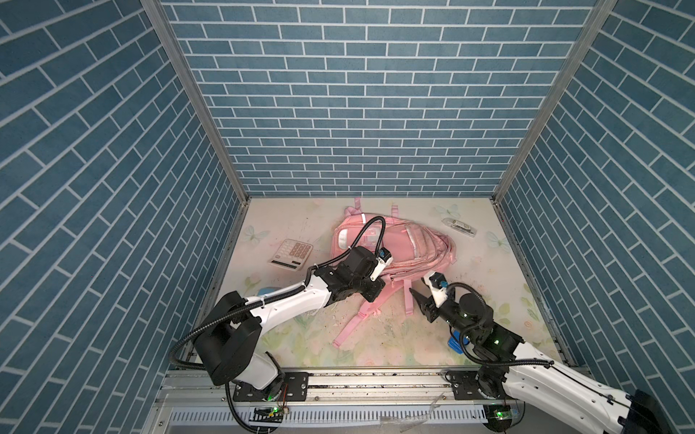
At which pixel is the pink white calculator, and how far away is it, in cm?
(291, 254), 101.1 cm
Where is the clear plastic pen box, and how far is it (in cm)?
(463, 227), 111.4 cm
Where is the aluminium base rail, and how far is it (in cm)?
(325, 390), 75.5 cm
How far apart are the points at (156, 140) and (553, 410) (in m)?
1.16
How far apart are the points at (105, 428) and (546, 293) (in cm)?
131.5
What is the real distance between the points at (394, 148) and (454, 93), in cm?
28.4
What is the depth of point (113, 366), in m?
0.60
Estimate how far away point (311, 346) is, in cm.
82.7
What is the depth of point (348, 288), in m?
0.64
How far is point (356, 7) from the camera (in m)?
0.72
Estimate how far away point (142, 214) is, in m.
0.68
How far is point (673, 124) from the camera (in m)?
0.57
